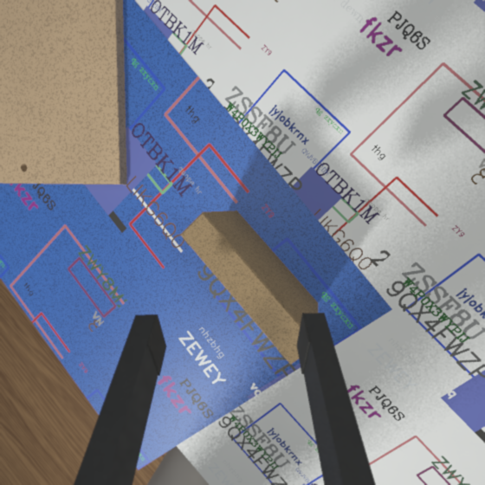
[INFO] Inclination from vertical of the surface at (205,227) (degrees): 90
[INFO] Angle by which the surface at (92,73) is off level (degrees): 0
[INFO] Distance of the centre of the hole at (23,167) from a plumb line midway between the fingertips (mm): 245
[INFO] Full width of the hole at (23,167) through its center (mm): 8
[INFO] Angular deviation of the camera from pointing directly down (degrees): 16
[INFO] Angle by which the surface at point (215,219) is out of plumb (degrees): 1
